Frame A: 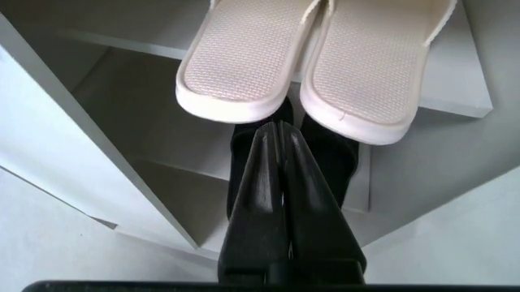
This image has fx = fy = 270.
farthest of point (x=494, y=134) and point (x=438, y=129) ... point (x=438, y=129)
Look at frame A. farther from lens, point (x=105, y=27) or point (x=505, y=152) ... point (x=105, y=27)
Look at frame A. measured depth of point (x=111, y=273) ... 65.9 cm
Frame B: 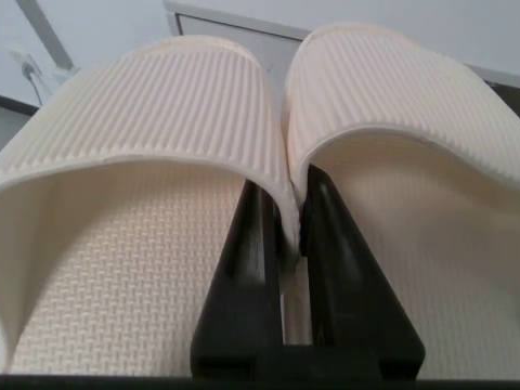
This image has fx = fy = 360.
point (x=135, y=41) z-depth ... 62.5 cm
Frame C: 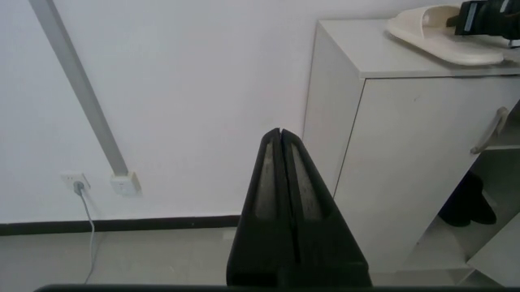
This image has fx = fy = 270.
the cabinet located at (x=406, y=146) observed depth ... 42.4 cm
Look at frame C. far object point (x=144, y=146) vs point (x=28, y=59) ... point (x=144, y=146)
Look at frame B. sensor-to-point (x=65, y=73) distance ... 74.9 cm
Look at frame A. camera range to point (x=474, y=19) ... 28.8 cm
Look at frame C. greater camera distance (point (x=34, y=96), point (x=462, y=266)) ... point (x=462, y=266)
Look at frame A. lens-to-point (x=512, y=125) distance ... 21.4 cm
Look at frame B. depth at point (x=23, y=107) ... 91.3 cm
